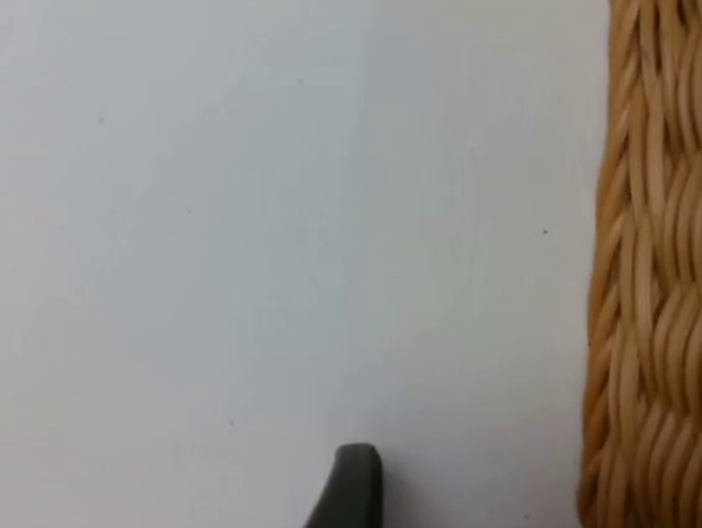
(1) Any idea how far pixel column 35, row 222 is from pixel column 75, row 94? Report lengths in centimetres. A rough figure will do. Tell me briefly.
Solution: I'd say 2 cm.
(2) Any idea how far pixel column 114, row 54 is from pixel column 14, row 210? Report lengths in centimetres. A rough figure will do. Tell me briefly.
Solution: I'd say 3 cm.
(3) Any idea how far pixel column 228, row 398 is from pixel column 121, row 486? Report lengths in centimetres. A rough figure will do. Tell me briefly.
Solution: I'd say 2 cm.
(4) If I'm looking through this camera, how far away is pixel column 75, row 94? Report lengths in centimetres. A rough figure will do. Tell me briefly.
Solution: 13 cm or so.
